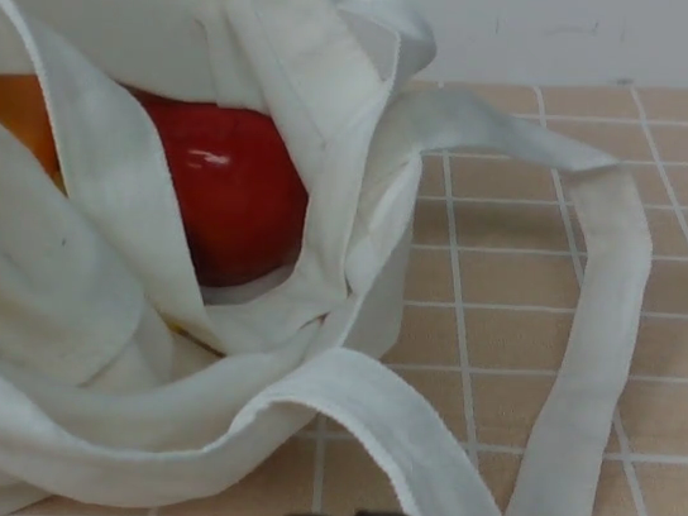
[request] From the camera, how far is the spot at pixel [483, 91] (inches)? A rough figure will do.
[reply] I'd estimate 24 inches.
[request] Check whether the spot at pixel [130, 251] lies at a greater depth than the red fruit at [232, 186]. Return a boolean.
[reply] False
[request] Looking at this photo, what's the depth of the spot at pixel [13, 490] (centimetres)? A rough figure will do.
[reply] The camera is 33 centimetres from the spot at pixel [13, 490].
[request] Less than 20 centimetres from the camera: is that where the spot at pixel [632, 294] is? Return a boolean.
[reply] False
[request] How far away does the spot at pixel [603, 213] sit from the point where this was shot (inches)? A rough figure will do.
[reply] The depth is 17 inches.
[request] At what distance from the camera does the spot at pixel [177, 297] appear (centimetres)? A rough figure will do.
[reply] Looks like 34 centimetres.
